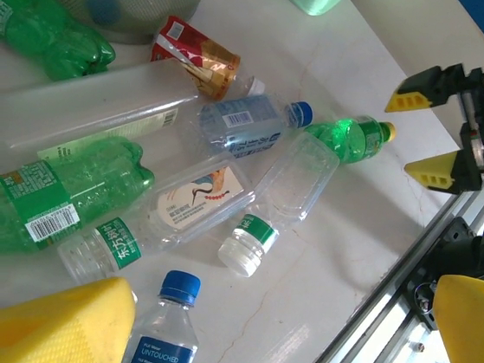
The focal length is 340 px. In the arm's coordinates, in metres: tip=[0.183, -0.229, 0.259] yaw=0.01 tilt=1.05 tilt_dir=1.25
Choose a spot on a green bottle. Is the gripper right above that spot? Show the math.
Green bottle: at (48, 198)
Spot straight below the gripper: (152, 333)
Error right in the image ≈ -0.086 m
Error up in the image ≈ 0.083 m
Image right, in the arm's axes = (cos(yaw), sin(yaw)) = (cos(0.01), sin(0.01)) = (1.000, 0.010)
Image up, in the arm's axes = (-sin(yaw), cos(yaw)) = (-0.010, 1.000)
Move = error right × image right + error up × image up = -0.086 × (1.000, 0.010) + 0.083 × (-0.010, 1.000) = (-0.087, 0.082) m
New position = tip + move = (0.183, -0.229) + (-0.087, 0.082) = (0.096, -0.147) m
Length of the move = √((-0.087)² + 0.082²) = 0.120 m
Lined up (within 0.02 m)? 0.120 ≥ 0.02, so no
